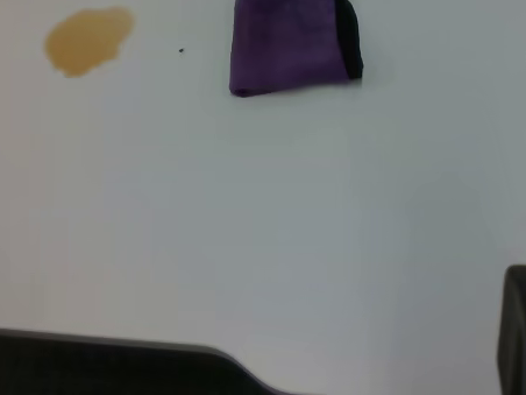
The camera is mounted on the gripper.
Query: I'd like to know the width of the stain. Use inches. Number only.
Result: 3.0
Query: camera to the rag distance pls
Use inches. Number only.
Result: 22.6
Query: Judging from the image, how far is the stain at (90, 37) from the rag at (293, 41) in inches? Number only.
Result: 6.9
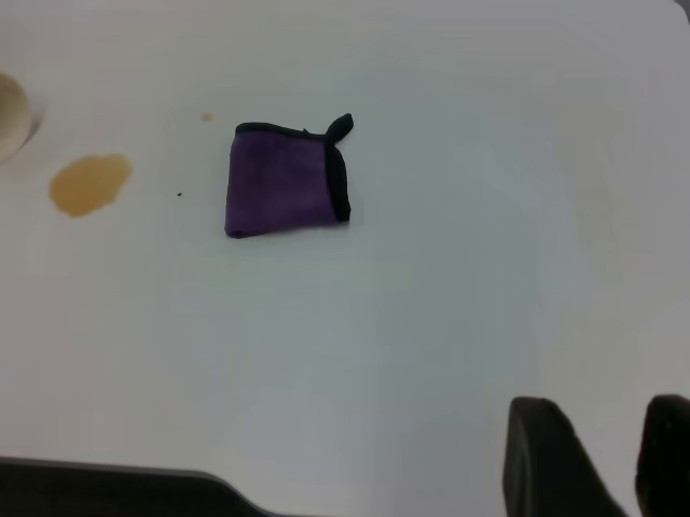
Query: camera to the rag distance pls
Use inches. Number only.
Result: 22.2
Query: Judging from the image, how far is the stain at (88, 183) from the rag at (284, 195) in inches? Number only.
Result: 7.0
